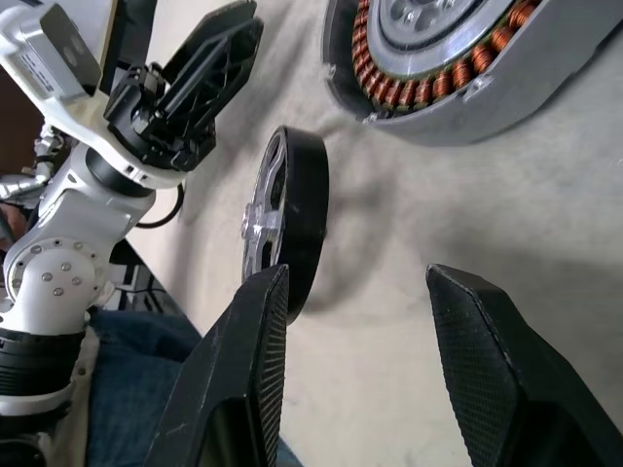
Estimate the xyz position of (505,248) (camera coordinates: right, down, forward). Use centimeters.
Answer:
(5.6, 0.4, 10.8)

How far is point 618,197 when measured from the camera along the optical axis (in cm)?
8.7

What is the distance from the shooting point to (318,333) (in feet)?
0.546

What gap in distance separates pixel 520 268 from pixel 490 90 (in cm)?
4.8

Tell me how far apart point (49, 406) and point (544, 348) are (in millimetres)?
310

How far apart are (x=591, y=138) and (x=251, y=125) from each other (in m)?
0.195

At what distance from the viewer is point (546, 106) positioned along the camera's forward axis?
101mm

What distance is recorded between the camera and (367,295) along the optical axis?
0.148 m

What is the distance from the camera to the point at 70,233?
0.244 m

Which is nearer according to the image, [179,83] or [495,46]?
[495,46]

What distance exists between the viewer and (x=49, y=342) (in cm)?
24.7

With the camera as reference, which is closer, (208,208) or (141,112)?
(141,112)

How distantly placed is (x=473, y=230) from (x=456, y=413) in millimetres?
55

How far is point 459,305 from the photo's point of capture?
80mm

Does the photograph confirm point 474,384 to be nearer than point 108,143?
Yes

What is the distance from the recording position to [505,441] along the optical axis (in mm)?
63

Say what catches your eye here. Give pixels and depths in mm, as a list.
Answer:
- housing (458, 50): 99 mm
- rotor (287, 218): 115 mm

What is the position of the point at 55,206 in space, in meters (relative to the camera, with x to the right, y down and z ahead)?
(-0.159, -0.017, 0.243)
